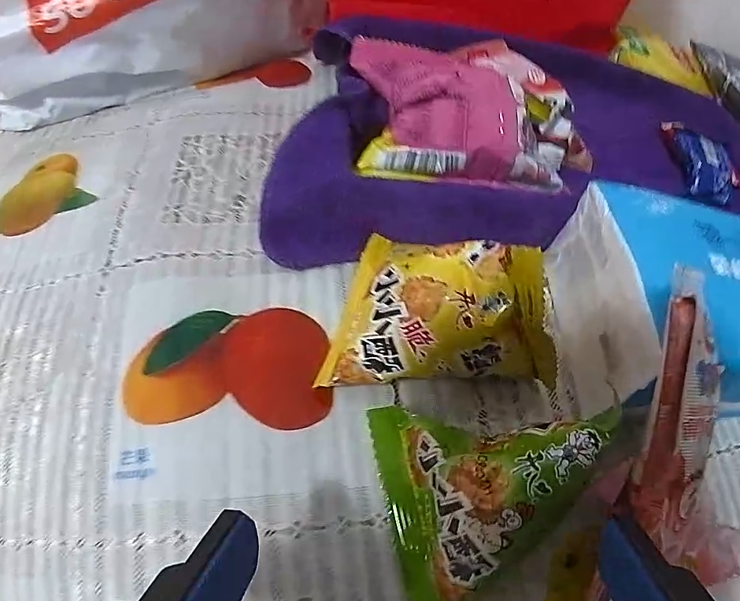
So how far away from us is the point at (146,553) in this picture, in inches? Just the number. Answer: 5.1
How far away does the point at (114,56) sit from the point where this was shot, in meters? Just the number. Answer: 0.258
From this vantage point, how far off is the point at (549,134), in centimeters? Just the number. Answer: 24.3
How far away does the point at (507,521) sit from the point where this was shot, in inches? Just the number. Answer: 4.1
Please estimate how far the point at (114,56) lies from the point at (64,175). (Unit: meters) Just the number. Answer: 0.087
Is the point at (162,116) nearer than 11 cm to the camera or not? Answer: no
